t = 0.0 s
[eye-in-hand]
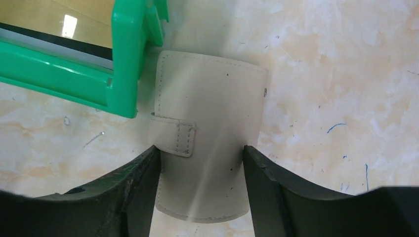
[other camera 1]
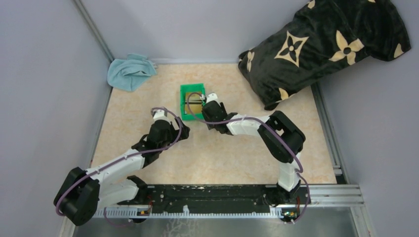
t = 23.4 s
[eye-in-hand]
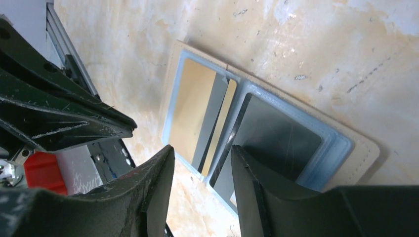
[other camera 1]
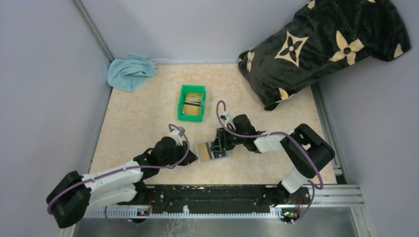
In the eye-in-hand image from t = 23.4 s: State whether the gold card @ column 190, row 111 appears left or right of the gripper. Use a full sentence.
The side of the gripper that the gold card @ column 190, row 111 is on is the left.
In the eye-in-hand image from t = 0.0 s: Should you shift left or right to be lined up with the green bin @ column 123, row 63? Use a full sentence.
Horizontally, the green bin @ column 123, row 63 is offset from the gripper to the left.
